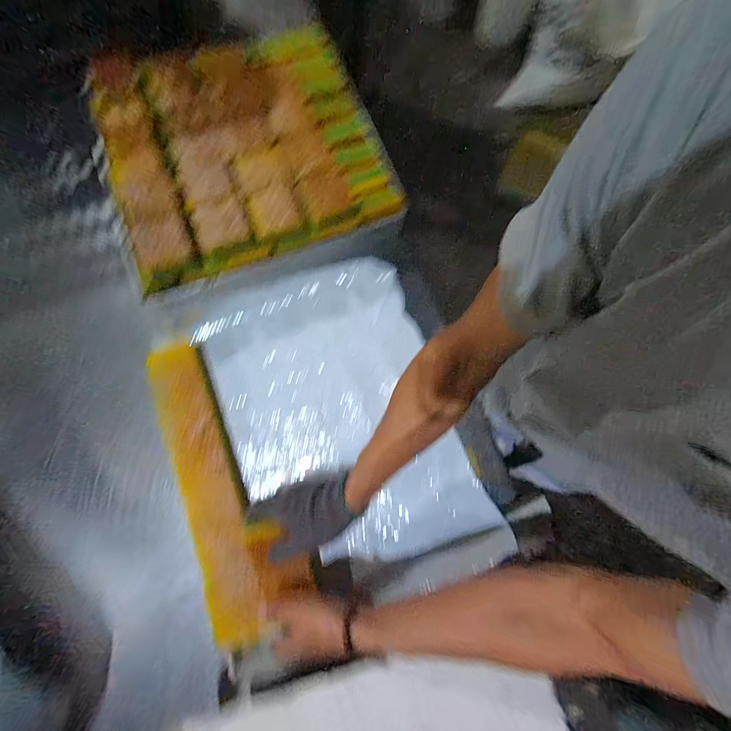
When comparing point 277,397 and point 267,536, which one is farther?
point 277,397

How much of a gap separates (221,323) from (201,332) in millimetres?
36

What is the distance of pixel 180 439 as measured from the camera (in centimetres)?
51.7

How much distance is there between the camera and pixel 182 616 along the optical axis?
48.6 centimetres

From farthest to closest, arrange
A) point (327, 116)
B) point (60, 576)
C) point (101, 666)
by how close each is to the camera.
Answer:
1. point (327, 116)
2. point (60, 576)
3. point (101, 666)

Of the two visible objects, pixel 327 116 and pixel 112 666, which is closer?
pixel 112 666

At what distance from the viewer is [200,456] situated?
513 millimetres

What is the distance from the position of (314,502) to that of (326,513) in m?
0.03

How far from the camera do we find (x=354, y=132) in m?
0.56

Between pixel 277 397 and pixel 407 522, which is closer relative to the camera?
pixel 407 522

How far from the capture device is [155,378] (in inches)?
21.05

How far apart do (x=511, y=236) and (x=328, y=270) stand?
348 millimetres

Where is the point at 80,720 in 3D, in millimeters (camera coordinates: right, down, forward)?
(-312, 388, 362)

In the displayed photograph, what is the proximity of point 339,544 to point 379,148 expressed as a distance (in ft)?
2.08

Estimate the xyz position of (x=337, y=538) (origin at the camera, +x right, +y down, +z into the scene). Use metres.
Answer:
(-0.040, 0.250, 0.476)

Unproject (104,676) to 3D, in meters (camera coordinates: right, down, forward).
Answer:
(-0.318, 0.378, 0.403)

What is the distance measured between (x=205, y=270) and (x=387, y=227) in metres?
0.30

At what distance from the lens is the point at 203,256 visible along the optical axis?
50.2cm

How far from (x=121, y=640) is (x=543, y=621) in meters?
0.52

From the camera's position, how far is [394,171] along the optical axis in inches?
22.23

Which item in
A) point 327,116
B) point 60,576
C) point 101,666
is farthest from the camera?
point 327,116

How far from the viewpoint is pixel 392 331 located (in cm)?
59.0

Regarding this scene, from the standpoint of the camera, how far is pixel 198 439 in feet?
1.71
